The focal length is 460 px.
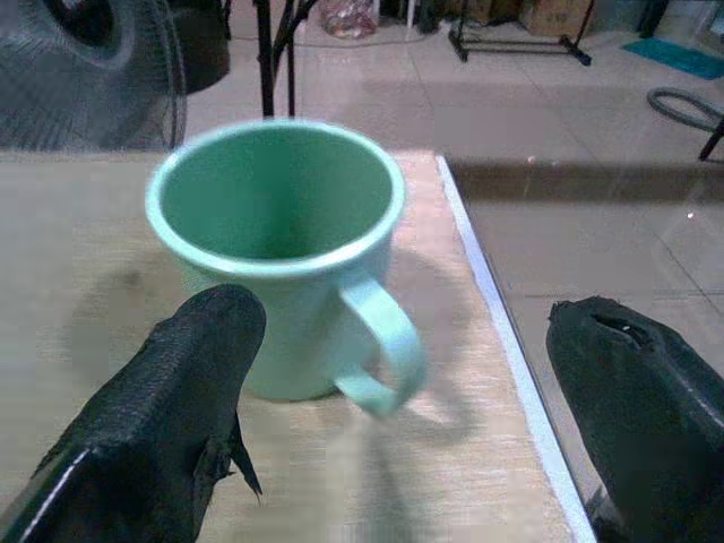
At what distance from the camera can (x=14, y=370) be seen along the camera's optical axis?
0.191m

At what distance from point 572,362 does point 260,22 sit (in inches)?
32.73

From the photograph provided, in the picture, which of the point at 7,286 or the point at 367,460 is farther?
the point at 7,286

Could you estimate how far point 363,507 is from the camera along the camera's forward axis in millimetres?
163

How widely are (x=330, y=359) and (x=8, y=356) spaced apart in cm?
14.2

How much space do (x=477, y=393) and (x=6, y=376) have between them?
197 mm

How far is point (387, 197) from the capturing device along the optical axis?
166 mm

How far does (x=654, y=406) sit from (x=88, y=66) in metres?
0.539

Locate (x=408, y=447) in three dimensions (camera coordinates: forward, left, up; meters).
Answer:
(0.178, -0.017, -0.068)

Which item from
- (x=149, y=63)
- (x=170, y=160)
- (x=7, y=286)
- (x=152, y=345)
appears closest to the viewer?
(x=152, y=345)

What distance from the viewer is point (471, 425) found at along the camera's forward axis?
0.186 meters

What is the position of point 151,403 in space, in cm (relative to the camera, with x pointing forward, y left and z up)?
(6.0, 2.8, -1.7)

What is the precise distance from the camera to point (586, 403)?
3.31 inches

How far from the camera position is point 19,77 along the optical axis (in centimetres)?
38.2

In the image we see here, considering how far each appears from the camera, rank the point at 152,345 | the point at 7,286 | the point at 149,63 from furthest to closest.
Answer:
the point at 149,63
the point at 7,286
the point at 152,345

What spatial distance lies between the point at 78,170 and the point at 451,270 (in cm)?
23.2

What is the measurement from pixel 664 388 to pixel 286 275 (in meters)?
0.095

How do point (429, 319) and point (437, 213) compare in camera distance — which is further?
point (437, 213)

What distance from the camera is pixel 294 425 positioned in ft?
0.593

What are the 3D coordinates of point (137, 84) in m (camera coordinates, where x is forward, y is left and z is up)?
(0.521, 0.261, 0.218)

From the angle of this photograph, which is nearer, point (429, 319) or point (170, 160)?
point (170, 160)

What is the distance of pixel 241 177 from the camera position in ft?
0.635

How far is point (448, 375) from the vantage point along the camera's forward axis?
0.201 meters
